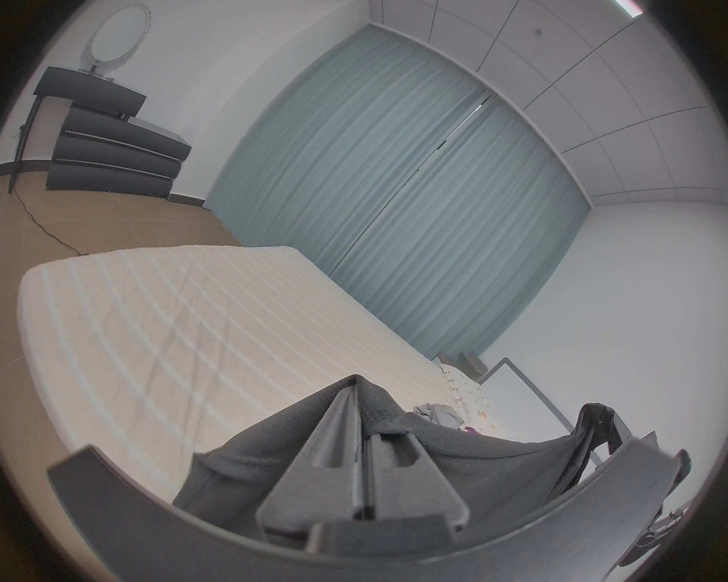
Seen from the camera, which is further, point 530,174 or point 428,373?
point 530,174

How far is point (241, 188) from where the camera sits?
1.63 m

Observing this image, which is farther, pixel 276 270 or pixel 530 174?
pixel 530 174

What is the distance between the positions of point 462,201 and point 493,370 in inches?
59.52

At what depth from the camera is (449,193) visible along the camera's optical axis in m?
1.49

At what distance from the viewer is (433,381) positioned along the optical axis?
1.15 metres

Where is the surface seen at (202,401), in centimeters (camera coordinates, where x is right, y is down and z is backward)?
(-29.2, 20.2, -26.4)

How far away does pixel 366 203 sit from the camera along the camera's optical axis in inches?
61.93

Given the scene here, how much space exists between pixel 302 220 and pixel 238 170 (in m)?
0.93

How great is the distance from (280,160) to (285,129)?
338mm

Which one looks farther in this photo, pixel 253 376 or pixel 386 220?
pixel 386 220

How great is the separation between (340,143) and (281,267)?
50.68 inches

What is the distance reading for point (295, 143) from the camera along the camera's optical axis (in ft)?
4.89

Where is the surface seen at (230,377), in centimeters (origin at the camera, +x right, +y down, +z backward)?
(-28.3, 18.5, -34.9)

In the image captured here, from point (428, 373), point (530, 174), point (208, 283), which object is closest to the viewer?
point (208, 283)

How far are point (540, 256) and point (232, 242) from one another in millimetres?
3032

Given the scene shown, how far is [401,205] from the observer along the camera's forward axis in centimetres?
155.2

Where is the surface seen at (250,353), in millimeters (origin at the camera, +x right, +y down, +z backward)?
(-283, 158, -439)

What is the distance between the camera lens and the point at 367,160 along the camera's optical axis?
148.8 centimetres

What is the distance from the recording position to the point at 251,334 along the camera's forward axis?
490 mm

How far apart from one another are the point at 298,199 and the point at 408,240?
3.416 ft

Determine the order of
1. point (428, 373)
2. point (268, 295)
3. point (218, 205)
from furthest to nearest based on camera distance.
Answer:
point (218, 205) > point (428, 373) > point (268, 295)

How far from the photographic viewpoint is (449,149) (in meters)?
1.40
